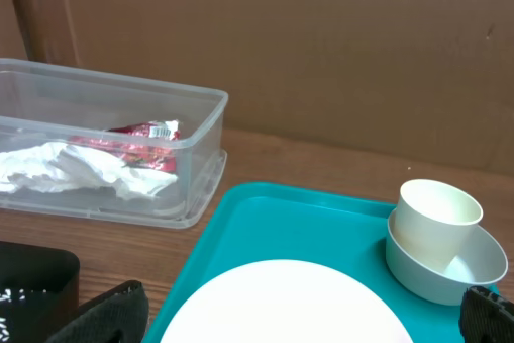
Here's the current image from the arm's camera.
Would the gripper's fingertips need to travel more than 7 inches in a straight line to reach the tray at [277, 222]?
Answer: Yes.
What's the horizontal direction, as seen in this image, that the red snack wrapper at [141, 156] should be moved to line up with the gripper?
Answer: Right.
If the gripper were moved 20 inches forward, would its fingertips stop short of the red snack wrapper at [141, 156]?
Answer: No.
